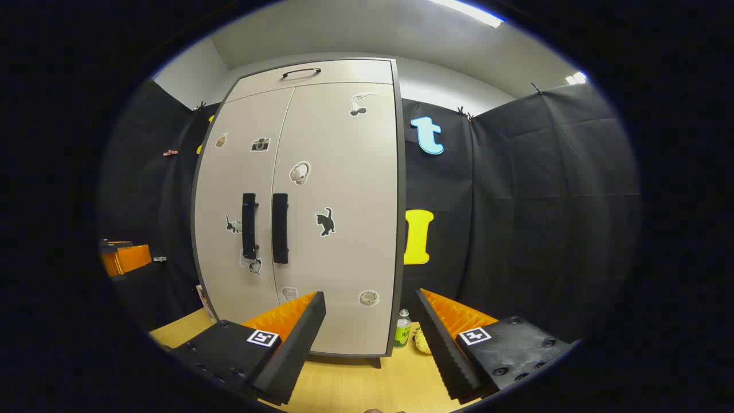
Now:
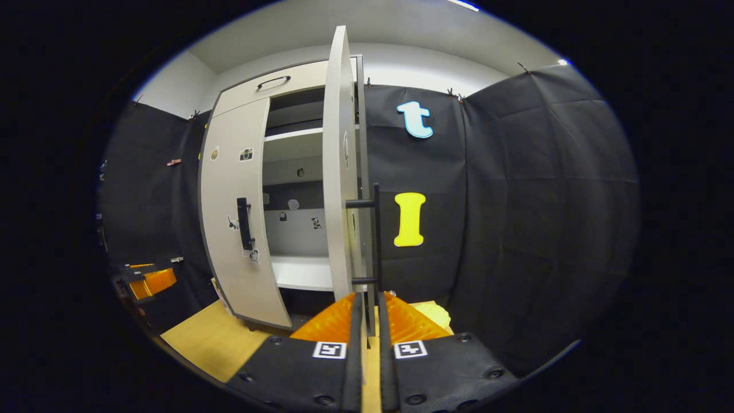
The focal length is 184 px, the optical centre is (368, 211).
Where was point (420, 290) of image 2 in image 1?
hidden
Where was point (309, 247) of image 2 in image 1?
hidden
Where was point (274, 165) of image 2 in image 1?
hidden
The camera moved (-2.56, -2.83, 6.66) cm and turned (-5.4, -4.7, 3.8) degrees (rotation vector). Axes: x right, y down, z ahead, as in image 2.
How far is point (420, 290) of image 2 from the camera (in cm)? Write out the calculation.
In image 1: hidden, so can't triangulate
Depth by eye ≈ 97.9 cm
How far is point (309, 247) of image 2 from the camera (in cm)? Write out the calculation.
In image 1: hidden, so can't triangulate
Depth by eye ≈ 71.5 cm
